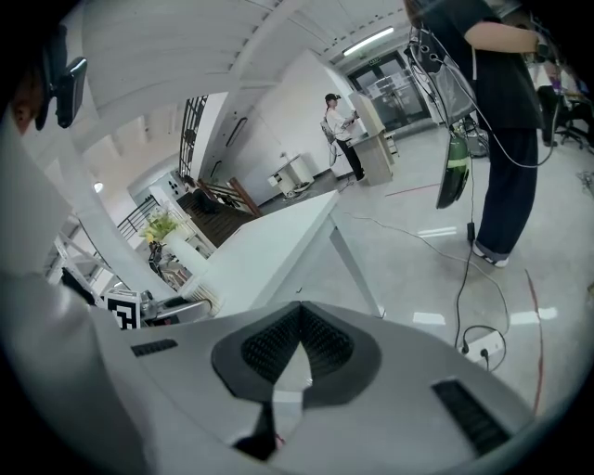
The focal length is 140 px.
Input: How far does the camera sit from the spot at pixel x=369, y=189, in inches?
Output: 77.4 in
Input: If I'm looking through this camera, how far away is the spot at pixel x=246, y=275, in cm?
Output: 29.9 cm
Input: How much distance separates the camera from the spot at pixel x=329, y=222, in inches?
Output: 14.4 in
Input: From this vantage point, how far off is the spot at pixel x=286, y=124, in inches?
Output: 108.5 in
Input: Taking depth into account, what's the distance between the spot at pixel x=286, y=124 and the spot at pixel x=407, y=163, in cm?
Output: 269.5 cm
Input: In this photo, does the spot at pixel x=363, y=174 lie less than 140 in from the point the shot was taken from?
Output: yes
